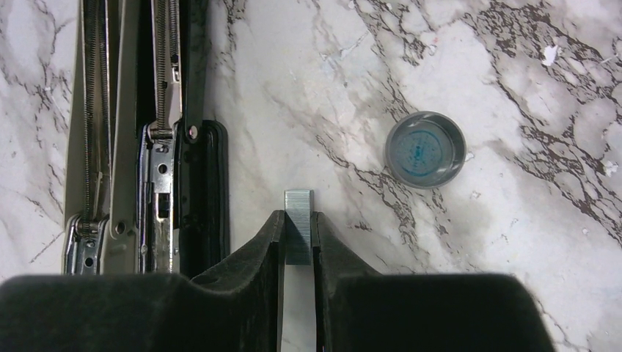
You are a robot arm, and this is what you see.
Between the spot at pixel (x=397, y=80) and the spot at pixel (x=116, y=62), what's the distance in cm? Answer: 12.7
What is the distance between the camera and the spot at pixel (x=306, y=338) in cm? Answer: 15.5
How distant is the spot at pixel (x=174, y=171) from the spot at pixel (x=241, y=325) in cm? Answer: 9.6
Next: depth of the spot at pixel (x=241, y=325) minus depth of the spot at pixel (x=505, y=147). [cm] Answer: -8.7
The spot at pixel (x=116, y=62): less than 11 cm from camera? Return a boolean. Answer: False
